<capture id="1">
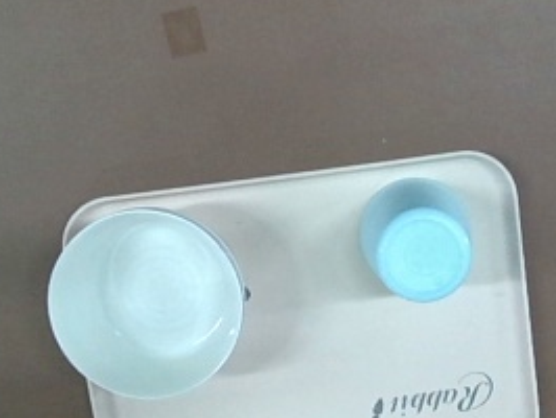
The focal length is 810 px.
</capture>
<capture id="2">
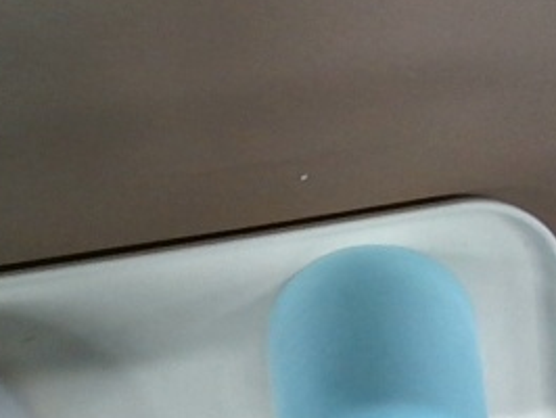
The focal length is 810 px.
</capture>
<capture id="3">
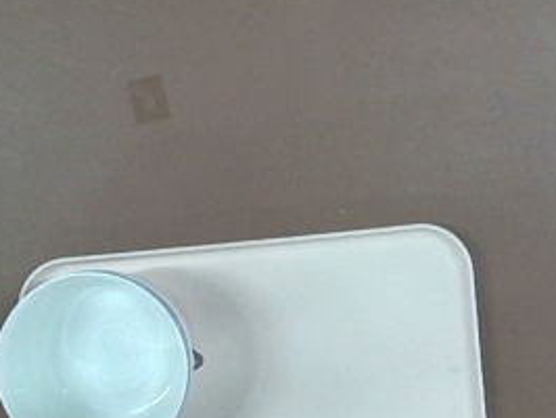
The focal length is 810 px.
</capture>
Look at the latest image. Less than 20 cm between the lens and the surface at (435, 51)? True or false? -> false
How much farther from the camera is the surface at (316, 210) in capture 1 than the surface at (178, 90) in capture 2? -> 29.0 cm
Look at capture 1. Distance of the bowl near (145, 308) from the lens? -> 55.6 cm
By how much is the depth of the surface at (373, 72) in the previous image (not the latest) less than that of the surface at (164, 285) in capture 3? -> 30.8 cm
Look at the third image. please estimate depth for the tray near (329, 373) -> 55.6 cm
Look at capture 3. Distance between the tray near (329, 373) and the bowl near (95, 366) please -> 15.7 cm
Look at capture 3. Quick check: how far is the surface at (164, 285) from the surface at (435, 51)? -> 24.3 cm
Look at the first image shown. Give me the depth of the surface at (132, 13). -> 54.8 cm
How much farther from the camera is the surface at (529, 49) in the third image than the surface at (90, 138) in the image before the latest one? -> 26.1 cm
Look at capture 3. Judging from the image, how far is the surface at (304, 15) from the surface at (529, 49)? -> 15.3 cm
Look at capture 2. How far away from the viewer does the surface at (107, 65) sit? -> 26.0 cm
